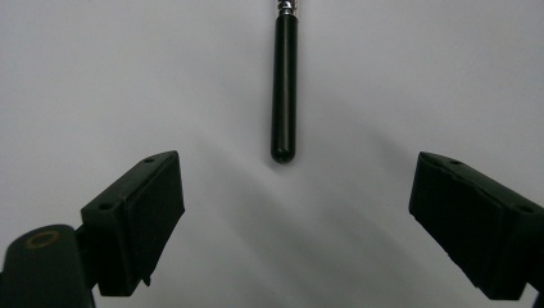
### For the spot at (529, 207) and the spot at (426, 100), whose distance to the camera is larger?
The spot at (426, 100).

### For the spot at (390, 166) and the spot at (426, 170), whose distance to the camera is larger?
The spot at (390, 166).

### What's the z-distance of the spot at (343, 203) from the camera?
Roughly 13.1 cm.

### How far back from the lens is the spot at (325, 161)?
Roughly 13.5 cm.

